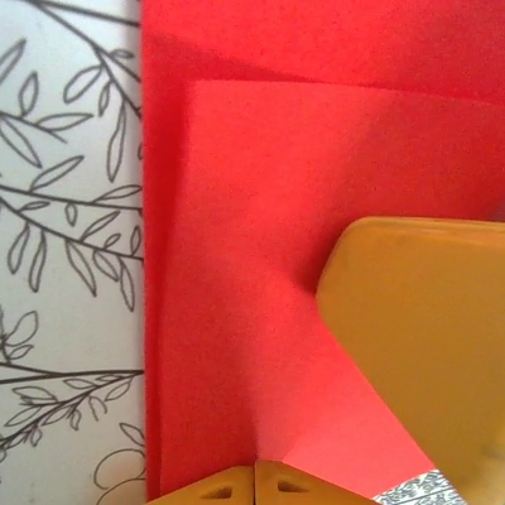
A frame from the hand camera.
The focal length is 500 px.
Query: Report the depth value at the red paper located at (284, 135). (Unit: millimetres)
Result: 69
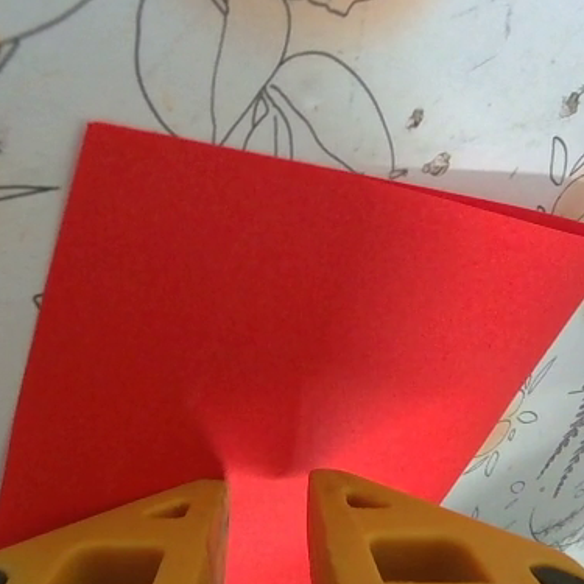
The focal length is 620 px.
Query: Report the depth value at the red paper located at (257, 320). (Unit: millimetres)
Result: 75
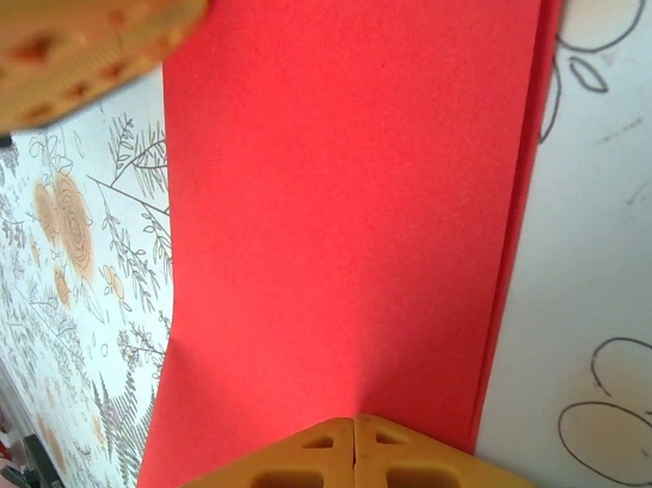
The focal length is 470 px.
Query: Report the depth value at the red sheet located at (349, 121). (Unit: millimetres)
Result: 76
